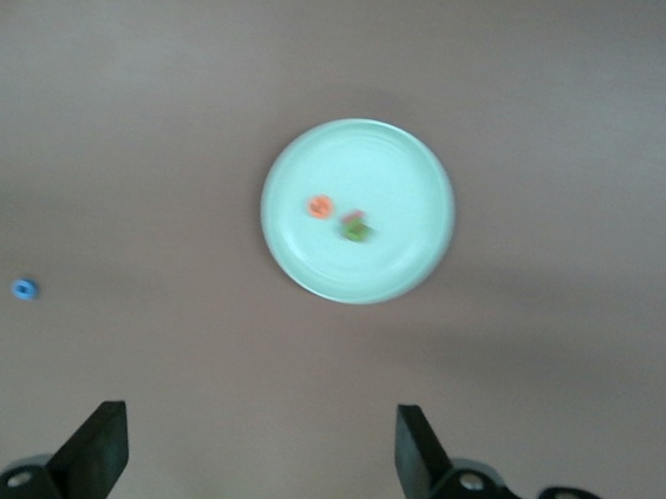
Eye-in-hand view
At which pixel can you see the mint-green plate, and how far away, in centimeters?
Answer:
(387, 270), 51.3 cm
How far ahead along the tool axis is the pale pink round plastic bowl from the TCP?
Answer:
Not in view.
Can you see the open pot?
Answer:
No.
